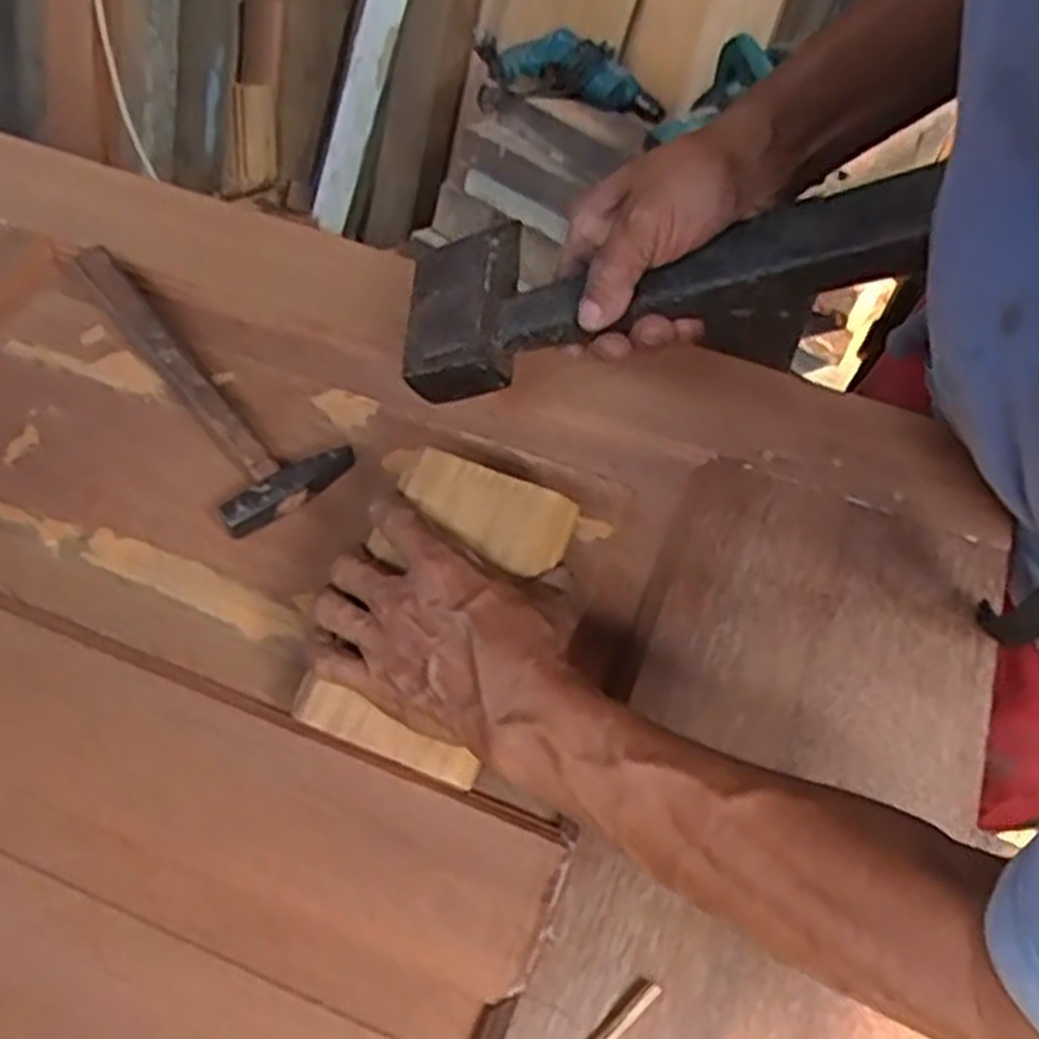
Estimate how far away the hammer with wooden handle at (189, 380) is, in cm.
66.4
